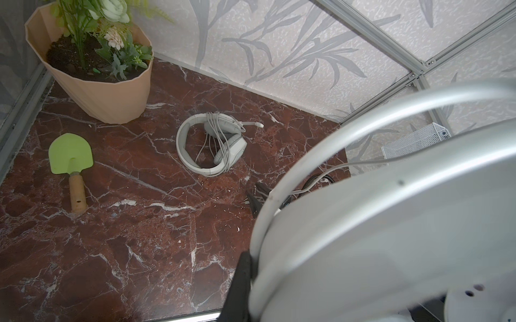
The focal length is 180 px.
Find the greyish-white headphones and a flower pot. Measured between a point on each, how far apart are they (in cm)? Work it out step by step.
Greyish-white headphones: at (224, 129), depth ~ 54.9 cm
Flower pot: at (111, 102), depth ~ 39.9 cm
Offset in the image plane ~ 22.5 cm
Depth offset = 54.9 - 39.9 = 15.0 cm
Distance = sqrt(offset in the image plane**2 + depth offset**2) = sqrt(22.5**2 + 15.0**2) = 27.0 cm
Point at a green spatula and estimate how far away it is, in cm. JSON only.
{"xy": [70, 158], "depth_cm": 42.6}
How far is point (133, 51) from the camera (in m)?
0.385
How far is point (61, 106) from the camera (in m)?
0.456
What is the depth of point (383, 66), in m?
0.737
